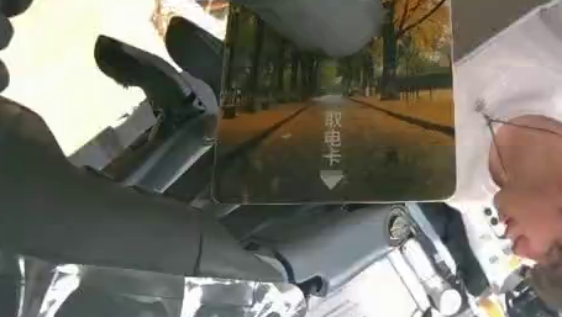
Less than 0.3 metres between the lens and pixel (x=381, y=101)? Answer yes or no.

Yes.

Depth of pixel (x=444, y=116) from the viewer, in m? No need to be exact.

About 0.11 metres.

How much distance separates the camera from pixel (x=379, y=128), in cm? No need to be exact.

About 11 centimetres.

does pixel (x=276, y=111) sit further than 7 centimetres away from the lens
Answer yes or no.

Yes.

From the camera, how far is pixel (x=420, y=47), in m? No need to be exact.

About 0.11 metres.

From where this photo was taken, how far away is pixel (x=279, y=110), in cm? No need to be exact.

About 12 centimetres.

